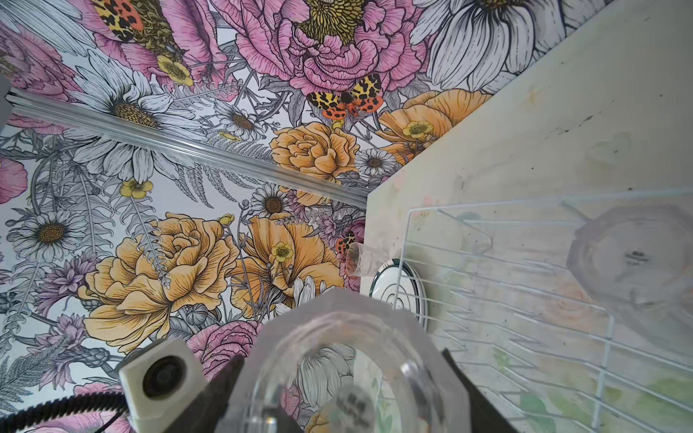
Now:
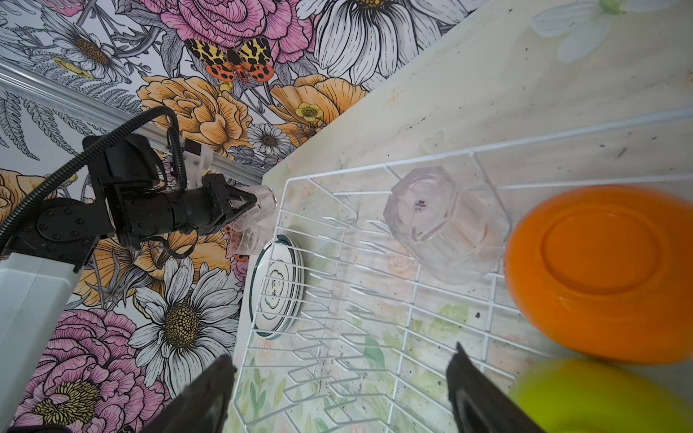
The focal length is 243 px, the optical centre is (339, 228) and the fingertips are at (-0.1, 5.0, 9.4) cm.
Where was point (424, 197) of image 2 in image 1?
[642, 247]
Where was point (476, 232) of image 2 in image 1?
out of view
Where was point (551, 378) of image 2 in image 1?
out of view
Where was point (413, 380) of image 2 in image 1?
out of view
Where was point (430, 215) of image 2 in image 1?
[663, 275]
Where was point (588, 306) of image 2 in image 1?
out of view
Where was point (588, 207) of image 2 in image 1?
out of view
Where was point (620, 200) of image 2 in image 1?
out of view
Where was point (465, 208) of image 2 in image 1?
out of view
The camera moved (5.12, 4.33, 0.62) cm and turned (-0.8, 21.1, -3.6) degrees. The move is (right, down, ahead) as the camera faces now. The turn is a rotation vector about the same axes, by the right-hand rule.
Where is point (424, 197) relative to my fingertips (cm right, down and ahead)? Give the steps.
Match in image 1: (642, 247)
Lens distortion: small
With the camera's turn undone = (642, 247) rotated by (0.8, -21.1, 3.6) degrees = (479, 250)
Shift in x = 479 - 424 = 55 px
Pixels from centre = 479 - 339 = 140 px
Depth = (focal length * move right - pixels from centre * move ahead) / shift = (243 * 5.12 - 140 * 0.62) / 55 = (1244.16 - 86.8) / 55 = 1157.36 / 55 = 21.0 cm
Right of the camera = (x - centre x) * depth / focal length = (424 - 339) * 21.0 / 243 = 7.3 cm
Down from the camera = (y - centre y) * depth / focal length = (197 - 228) * 21.0 / 243 = -2.7 cm
From the fingertips = (right, down, depth) - fingertips = (7.3, -2.7, 21.0) - (-0.1, 5.0, 9.4) = (7.4, -7.7, 11.6) cm
Between the fingers? no
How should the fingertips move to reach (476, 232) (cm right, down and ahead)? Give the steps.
Match in image 1: out of view, so can't triangulate
Depth ≈ 20.1 cm
Right of the camera = (x - centre x) * depth / focal length = (476 - 339) * 20.1 / 243 = 11.3 cm
Down from the camera = (y - centre y) * depth / focal length = (232 - 228) * 20.1 / 243 = 0.3 cm
From the fingertips = (right, down, depth) - fingertips = (11.3, 0.3, 20.1) - (-0.1, 5.0, 9.4) = (11.4, -4.7, 10.7) cm
Between the fingers? no
